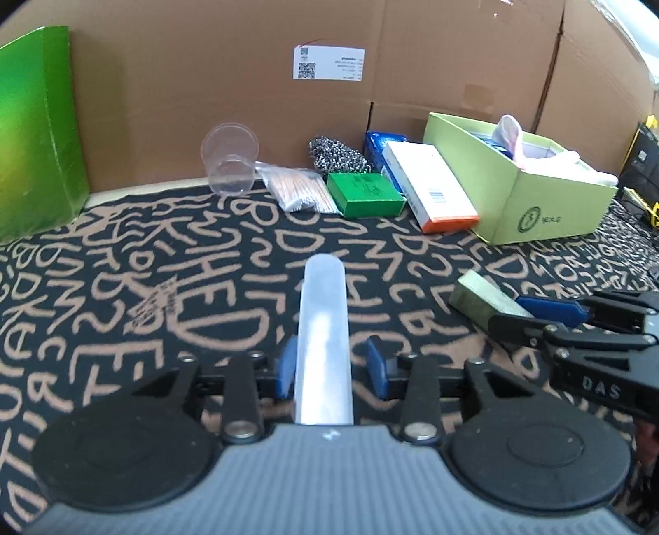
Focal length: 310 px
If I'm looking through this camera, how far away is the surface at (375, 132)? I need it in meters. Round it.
I'd estimate 0.36 meters.
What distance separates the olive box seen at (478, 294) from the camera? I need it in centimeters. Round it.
About 19 centimeters.
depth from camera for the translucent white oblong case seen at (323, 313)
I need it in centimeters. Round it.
16 centimeters.
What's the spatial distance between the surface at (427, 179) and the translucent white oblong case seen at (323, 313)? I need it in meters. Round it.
Around 0.21 meters, point to point.
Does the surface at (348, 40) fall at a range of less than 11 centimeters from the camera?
No.
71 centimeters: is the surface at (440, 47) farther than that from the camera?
No.
